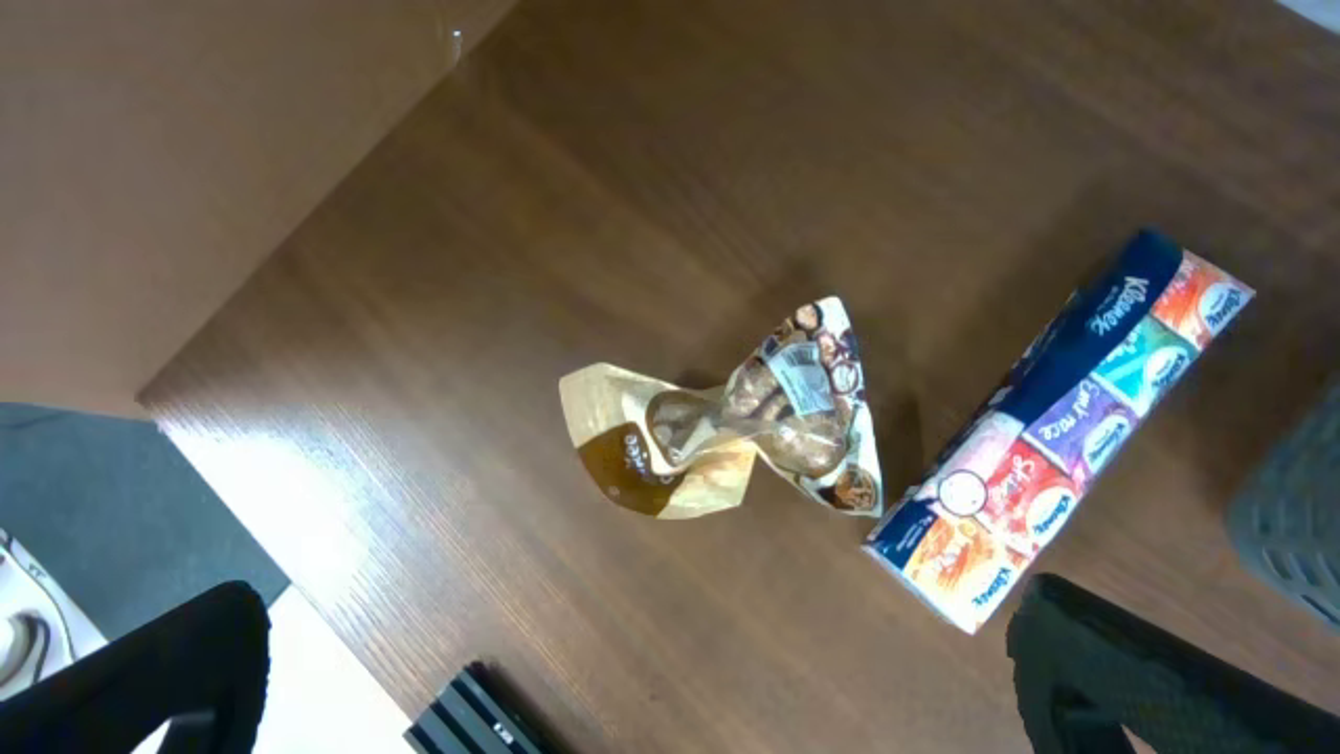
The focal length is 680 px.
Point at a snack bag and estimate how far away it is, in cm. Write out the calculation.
Position in the image: (673, 440)
Edges: (596, 480), (865, 403)
Size in the image = √((865 − 596)² + (480 − 403)²) = 280 px
True size ≈ 17.9 cm
Distance = focal length × true size / size in the image = 680 × 17.9 / 280 = 43.5 cm
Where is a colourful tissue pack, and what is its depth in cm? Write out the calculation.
Position in the image: (974, 522)
Edges: (916, 591), (1196, 255)
Size in the image = √((1196 − 916)² + (591 − 255)²) = 437 px
True size ≈ 26.4 cm
Distance = focal length × true size / size in the image = 680 × 26.4 / 437 = 41.1 cm
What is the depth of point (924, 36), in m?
0.527
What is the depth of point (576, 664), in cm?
46.3
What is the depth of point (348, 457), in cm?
51.6
